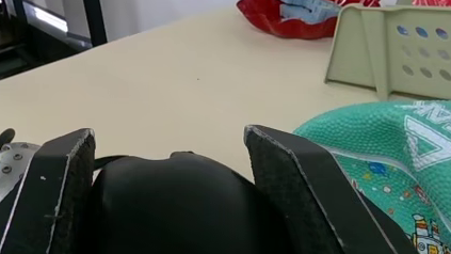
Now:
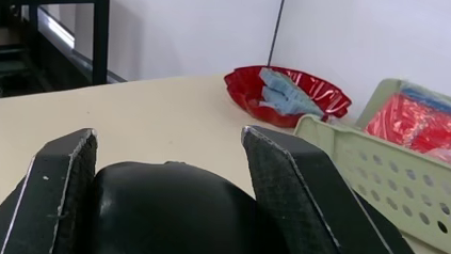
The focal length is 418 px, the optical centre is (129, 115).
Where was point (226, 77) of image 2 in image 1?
[238, 3]
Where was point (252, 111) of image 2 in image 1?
[276, 30]
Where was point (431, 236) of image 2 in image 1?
out of view
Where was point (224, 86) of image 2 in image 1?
[239, 13]
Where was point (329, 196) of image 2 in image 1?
on the gripper
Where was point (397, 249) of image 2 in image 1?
on the gripper
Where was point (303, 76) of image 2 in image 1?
out of view
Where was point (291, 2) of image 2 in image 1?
out of view
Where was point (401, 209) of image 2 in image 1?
out of view
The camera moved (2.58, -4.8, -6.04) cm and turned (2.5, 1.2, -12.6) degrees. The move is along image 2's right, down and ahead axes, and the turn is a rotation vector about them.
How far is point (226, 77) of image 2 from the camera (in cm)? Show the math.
Same point in image 1: (238, 3)
Lens distortion: small
With the camera's turn undone = (238, 3) rotated by (-2.5, -1.2, 12.6) degrees = (247, 48)
Parallax in y = 48 − 77 = -29 px
Pixels from centre = 48 − 115 = -67 px
Depth = (focal length × move down − pixels from centre × move ahead) ÷ parallax = (418 × (-4.8) − (-67) × (-6.04)) ÷ (-29) = (-2006.4 − 404.68) ÷ (-29) = -2411.08 ÷ (-29) = 83.1 cm
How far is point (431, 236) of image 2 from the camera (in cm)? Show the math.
Same point in image 1: out of view, so can't triangulate
Depth by eye ≈ 46.4 cm
